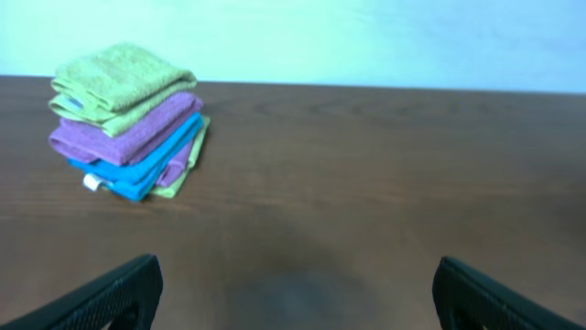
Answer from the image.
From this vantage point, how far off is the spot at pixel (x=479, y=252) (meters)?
Roughly 0.406 m.
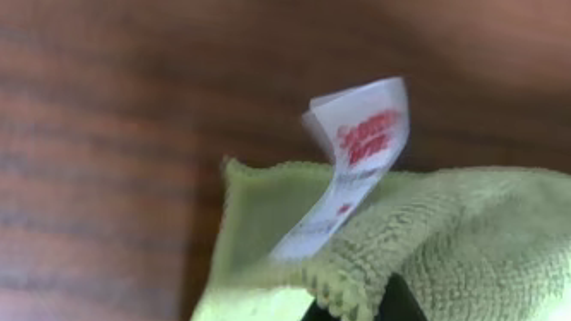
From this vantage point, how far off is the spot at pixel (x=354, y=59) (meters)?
Roughly 0.178 m.
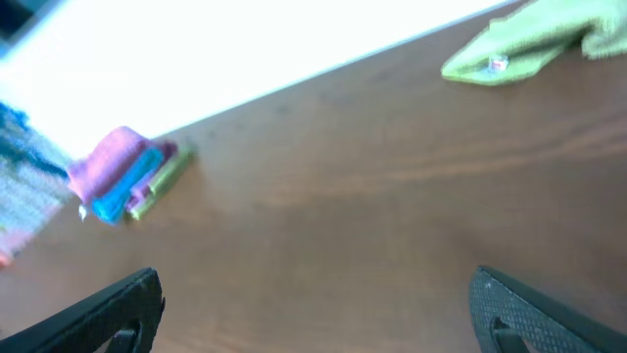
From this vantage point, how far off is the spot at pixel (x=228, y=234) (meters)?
Roughly 0.418 m.
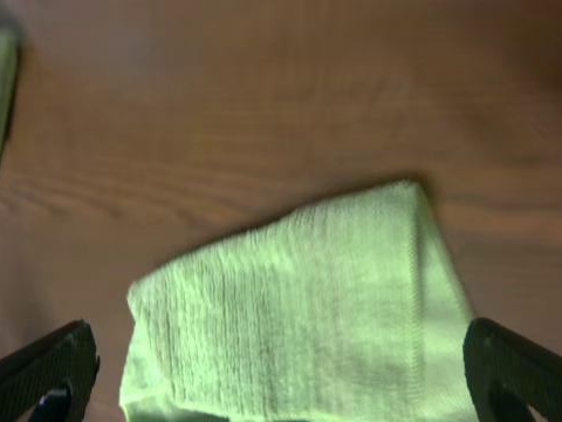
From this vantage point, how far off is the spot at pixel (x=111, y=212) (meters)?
Roughly 0.336 m.
